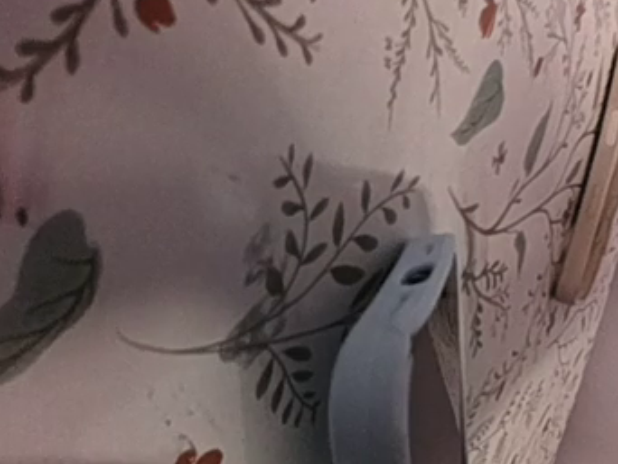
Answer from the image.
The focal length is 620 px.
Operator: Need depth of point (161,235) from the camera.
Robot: About 8.3cm.
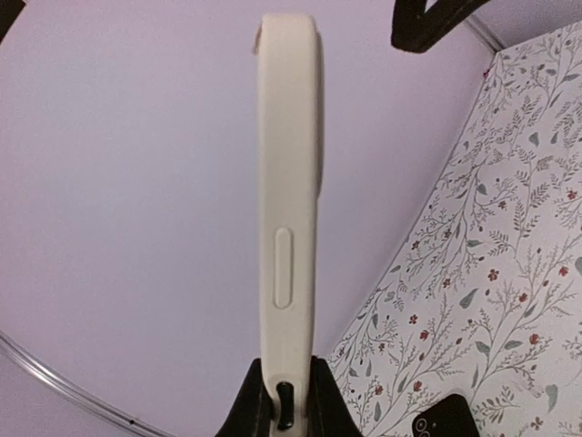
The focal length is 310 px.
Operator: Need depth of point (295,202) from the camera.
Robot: About 5.8cm.
